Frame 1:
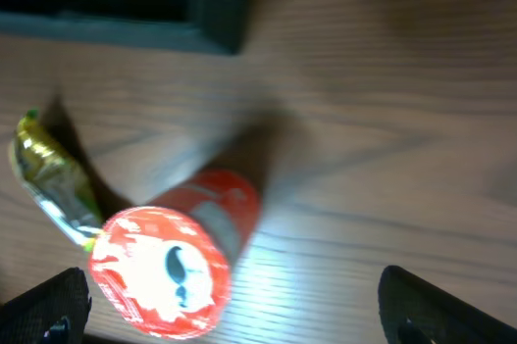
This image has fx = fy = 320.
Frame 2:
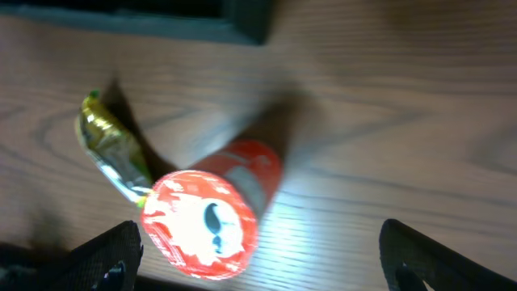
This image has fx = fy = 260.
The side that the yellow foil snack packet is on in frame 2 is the left.
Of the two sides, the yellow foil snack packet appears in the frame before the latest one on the left.
